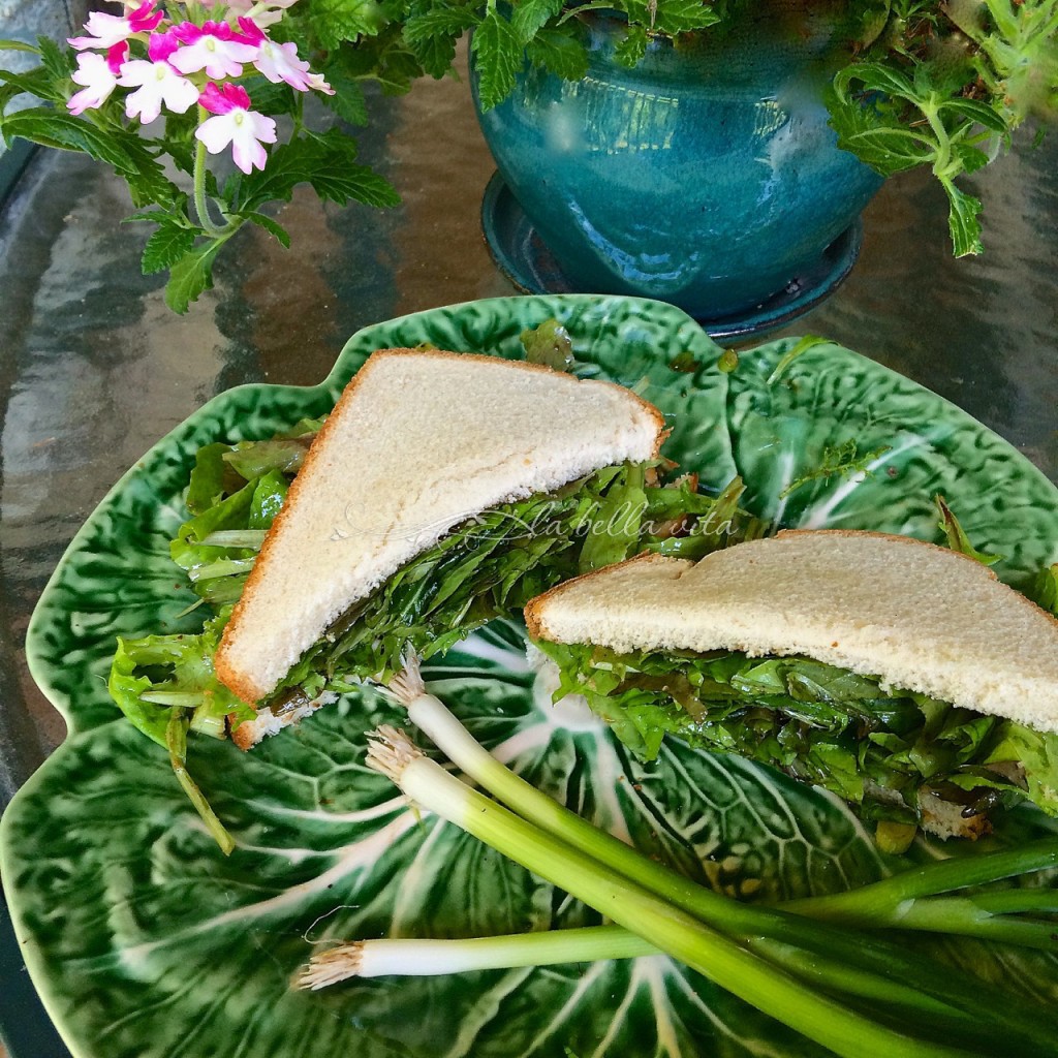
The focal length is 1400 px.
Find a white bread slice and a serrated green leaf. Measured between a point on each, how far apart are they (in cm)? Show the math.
White bread slice: pixel (415, 486), depth ≈ 41.0 cm
Serrated green leaf: pixel (317, 174), depth ≈ 44.0 cm
Offset across the image ≈ 10.4 cm
Depth offset = 44.0 − 41.0 = 3.0 cm
Straight-line distance = √(offset across the image² + depth offset²) = √(10.4² + 3.0²) = 10.8 cm
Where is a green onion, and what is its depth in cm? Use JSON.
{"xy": [471, 955], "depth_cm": 35.6}
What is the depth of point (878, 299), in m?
0.555
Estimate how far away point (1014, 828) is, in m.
0.379
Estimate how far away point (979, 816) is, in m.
0.375
